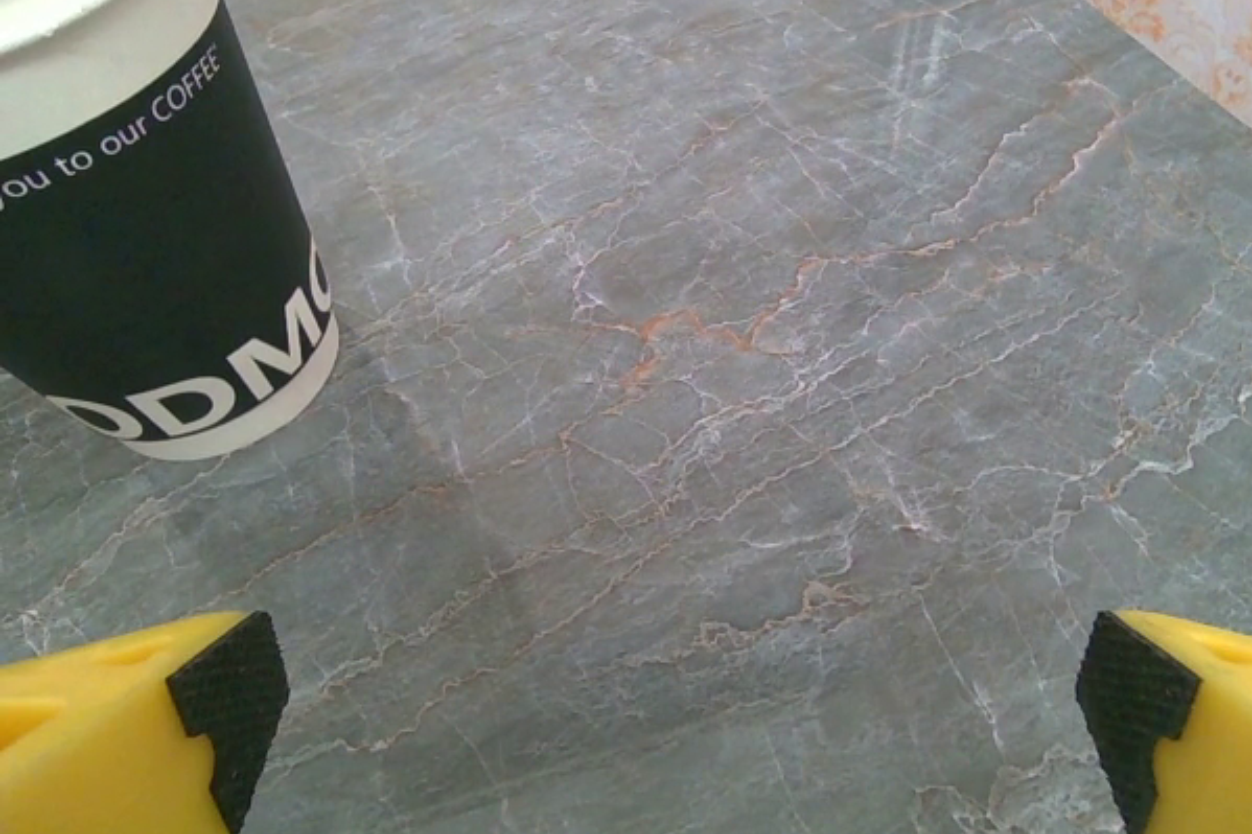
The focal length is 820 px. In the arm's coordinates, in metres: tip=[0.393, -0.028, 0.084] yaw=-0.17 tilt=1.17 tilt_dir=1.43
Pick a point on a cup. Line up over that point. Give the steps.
Cup: at (164, 289)
Where the gripper would land: (705, 796)
Error right in the image ≈ -0.097 m
Error up in the image ≈ 0.072 m
Image right, in the arm's axes = (cos(yaw), sin(yaw)) = (cos(-0.17), sin(-0.17)) = (0.986, -0.169)
Image up, in the arm's axes = (-sin(yaw), cos(yaw)) = (0.169, 0.986)
Move = error right × image right + error up × image up = -0.097 × (0.986, -0.169) + 0.072 × (0.169, 0.986) = (-0.083, 0.087) m
Goal = tip + move = (0.393, -0.028) + (-0.083, 0.087) = (0.310, 0.059) m
Distance to move = √((-0.083)² + 0.087²) = 0.120 m
Lined up before moving (within 0.02 m)? 0.120 ≥ 0.02, so no
